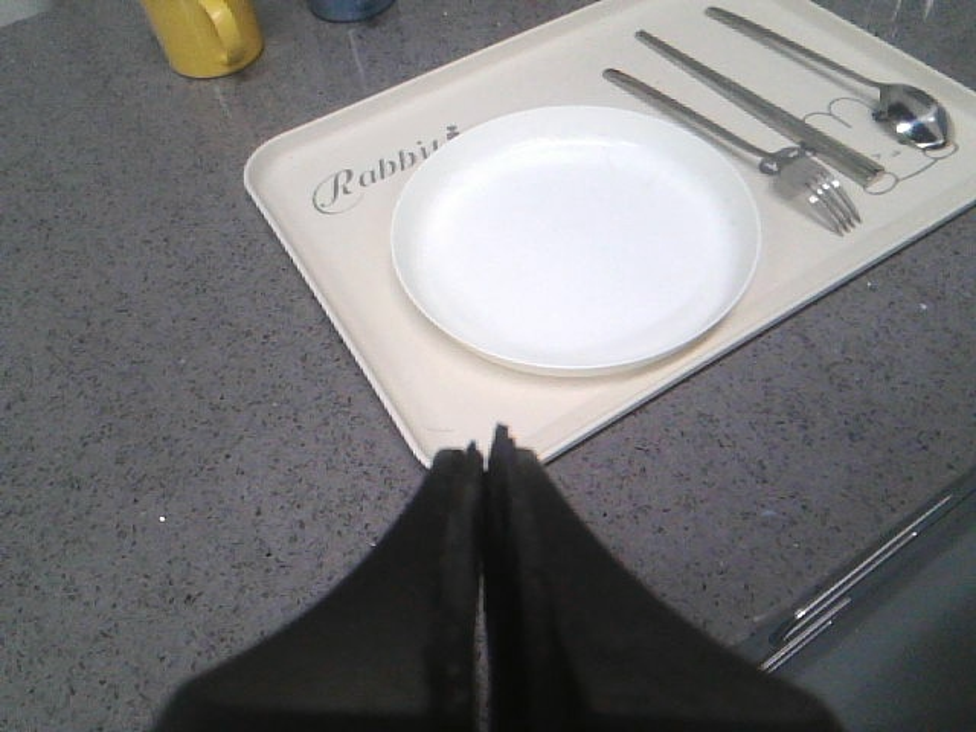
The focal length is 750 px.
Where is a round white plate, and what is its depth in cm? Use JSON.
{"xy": [574, 240], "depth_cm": 39.0}
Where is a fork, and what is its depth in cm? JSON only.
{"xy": [804, 176], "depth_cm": 39.4}
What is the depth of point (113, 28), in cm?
56.3
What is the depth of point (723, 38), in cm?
49.2
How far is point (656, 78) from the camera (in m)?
0.472
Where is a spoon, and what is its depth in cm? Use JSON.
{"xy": [912, 115], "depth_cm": 42.6}
